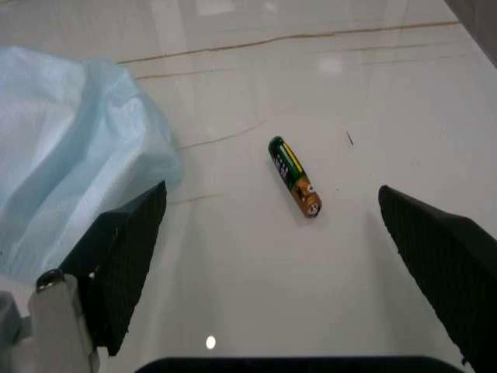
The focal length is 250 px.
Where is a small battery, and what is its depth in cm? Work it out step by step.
Location: (290, 170)
Opposite edges: (285, 182), (304, 171)
Span in the image = √((304 − 285)² + (182 − 171)²) = 22 px
Physical span ≈ 1.1 cm
Distance = focal length × physical span / span in the image = 250 × 1.1 / 22 = 12.5 cm
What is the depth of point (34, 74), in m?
0.12
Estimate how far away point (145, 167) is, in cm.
12.5
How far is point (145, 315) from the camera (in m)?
0.11
